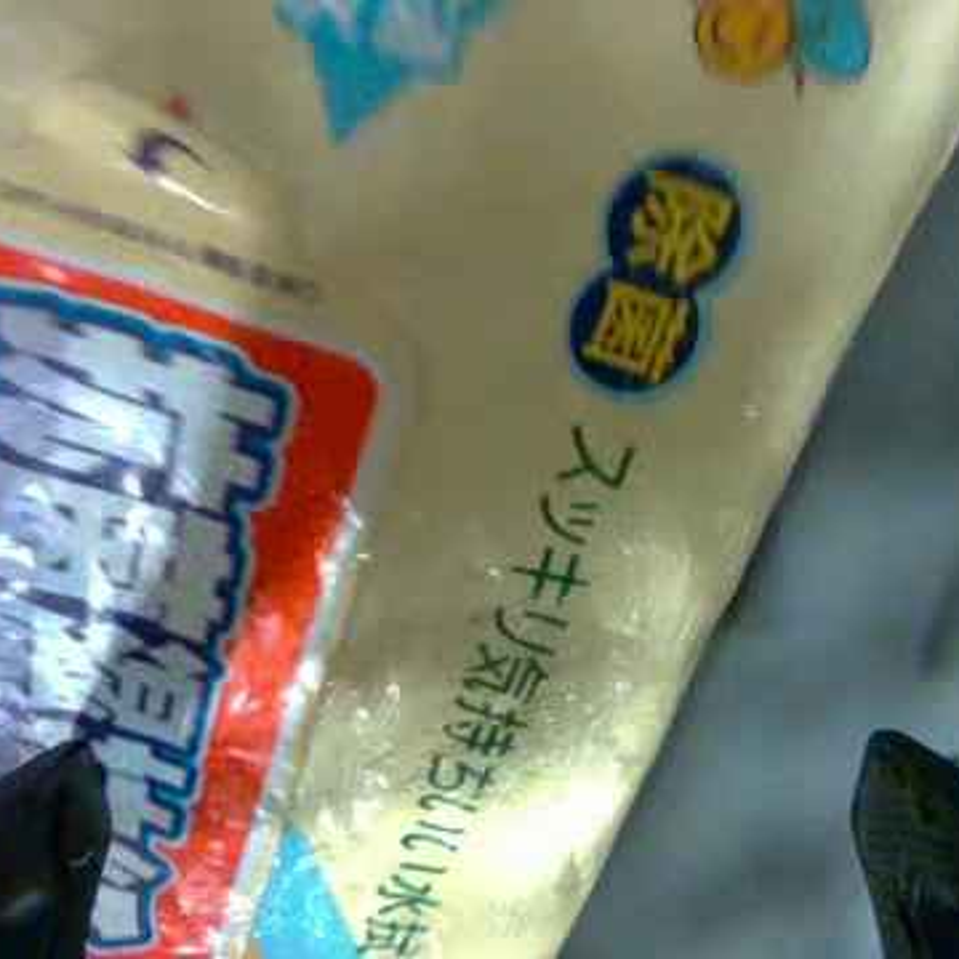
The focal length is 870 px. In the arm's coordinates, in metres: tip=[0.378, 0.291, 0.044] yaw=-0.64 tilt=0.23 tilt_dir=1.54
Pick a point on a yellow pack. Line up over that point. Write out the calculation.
Yellow pack: at (512, 480)
Spot straight below the gripper: (492, 735)
Offset right in the picture ≈ 0.002 m
Offset up in the picture ≈ 0.033 m
Picture right, in the arm's axes = (cos(yaw), sin(yaw)) = (cos(-0.64), sin(-0.64)) = (0.802, -0.597)
Picture up, in the arm's axes = (-sin(yaw), cos(yaw)) = (0.597, 0.802)
Move = offset right * picture right + offset up * picture up = 0.002 * (0.802, -0.597) + 0.033 * (0.597, 0.802) = (0.021, 0.025) m
Target = tip + move = (0.378, 0.291) + (0.021, 0.025) = (0.399, 0.316) m
Length of the move = sqrt(0.021^2 + 0.025^2) = 0.033 m
Already lined up (within 0.02 m)? 0.033 >= 0.02, so no
